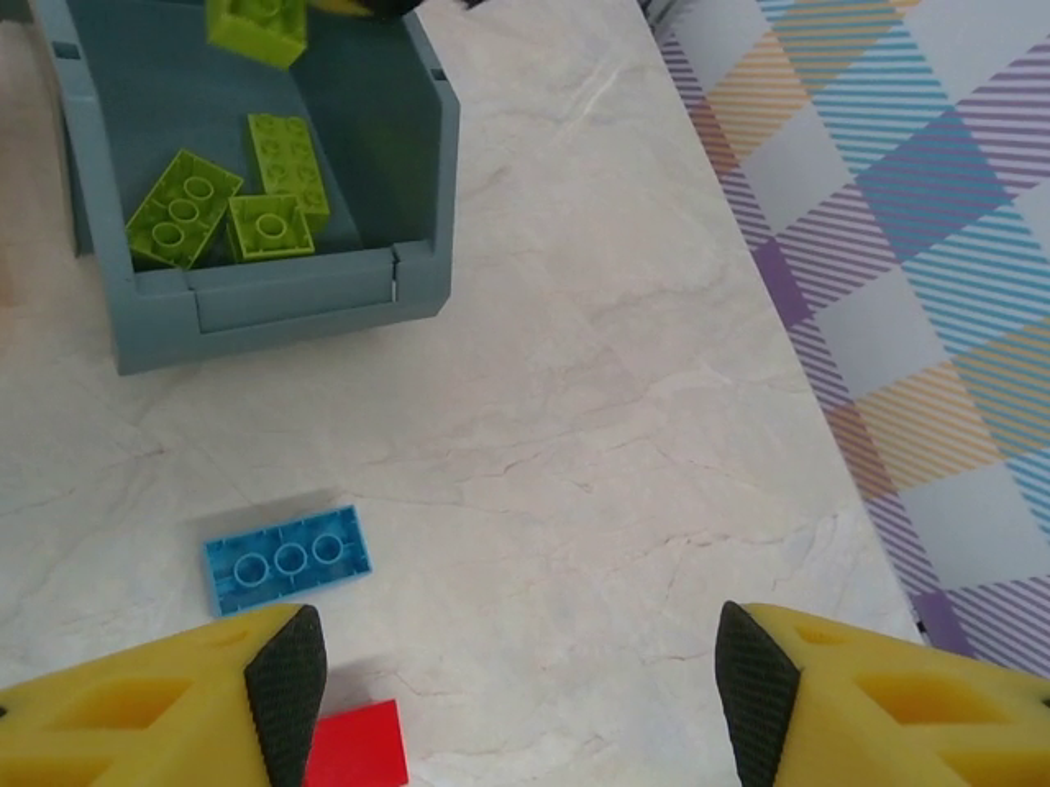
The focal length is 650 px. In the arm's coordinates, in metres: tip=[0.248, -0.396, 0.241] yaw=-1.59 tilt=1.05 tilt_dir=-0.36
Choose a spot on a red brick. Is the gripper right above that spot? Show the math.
Red brick: at (356, 746)
Where the gripper would land: (248, 707)
Offset right in the image ≈ 0.036 m
Offset up in the image ≈ -0.014 m
Image right, in the arm's axes = (cos(yaw), sin(yaw)) = (cos(-1.59), sin(-1.59)) = (-0.019, -1.000)
Image up, in the arm's axes = (-sin(yaw), cos(yaw)) = (1.000, -0.019)
Move = offset right × image right + offset up × image up = 0.036 × (-0.019, -1.000) + (-0.014) × (1.000, -0.019) = (-0.015, -0.036) m
Target = tip + move = (0.248, -0.396) + (-0.015, -0.036) = (0.233, -0.432) m
Length of the move = √((-0.015)² + (-0.036)²) = 0.039 m
Lined up (within 0.02 m)? 0.039 ≥ 0.02, so no
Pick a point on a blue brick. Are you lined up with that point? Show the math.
Blue brick: at (284, 561)
Where the gripper would land: (248, 707)
Offset right in the image ≈ 0.001 m
Offset up in the image ≈ 0.055 m
Image right, in the arm's axes = (cos(yaw), sin(yaw)) = (cos(-1.59), sin(-1.59)) = (-0.019, -1.000)
Image up, in the arm's axes = (-sin(yaw), cos(yaw)) = (1.000, -0.019)
Move = offset right × image right + offset up × image up = 0.001 × (-0.019, -1.000) + 0.055 × (1.000, -0.019) = (0.055, -0.002) m
Target = tip + move = (0.248, -0.396) + (0.055, -0.002) = (0.303, -0.398) m
Length of the move = √(0.055² + (-0.002)²) = 0.055 m
Lined up (within 0.02 m)? 0.055 ≥ 0.02, so no
